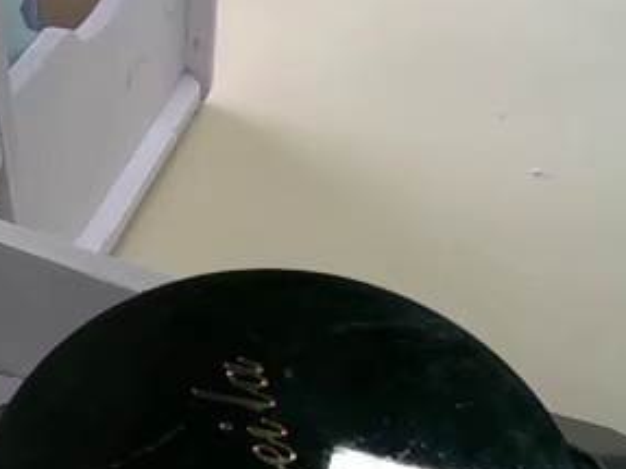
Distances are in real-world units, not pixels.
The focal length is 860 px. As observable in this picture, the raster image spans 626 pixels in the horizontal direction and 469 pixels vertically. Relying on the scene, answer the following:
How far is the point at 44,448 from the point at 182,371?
1.3 cm

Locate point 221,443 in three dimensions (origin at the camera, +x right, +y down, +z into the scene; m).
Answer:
(-0.007, 0.017, 0.068)

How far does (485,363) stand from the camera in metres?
0.08

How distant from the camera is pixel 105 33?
189 millimetres

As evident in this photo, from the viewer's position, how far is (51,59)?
6.41 inches

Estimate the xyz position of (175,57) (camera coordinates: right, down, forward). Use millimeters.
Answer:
(-39, -49, 245)

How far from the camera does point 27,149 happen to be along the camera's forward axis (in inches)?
6.31

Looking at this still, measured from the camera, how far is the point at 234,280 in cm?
8.0

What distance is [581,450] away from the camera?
0.08m

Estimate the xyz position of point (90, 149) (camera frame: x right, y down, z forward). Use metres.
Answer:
(-0.051, -0.019, 0.195)

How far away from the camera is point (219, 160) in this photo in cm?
25.0

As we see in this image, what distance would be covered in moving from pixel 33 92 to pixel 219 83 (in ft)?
0.41

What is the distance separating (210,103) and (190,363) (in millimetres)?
205

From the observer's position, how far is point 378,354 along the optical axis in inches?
3.00

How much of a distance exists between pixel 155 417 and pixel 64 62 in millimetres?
117

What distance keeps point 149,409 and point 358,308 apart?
2.1cm

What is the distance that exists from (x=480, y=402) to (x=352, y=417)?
11 mm

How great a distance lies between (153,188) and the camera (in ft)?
0.78
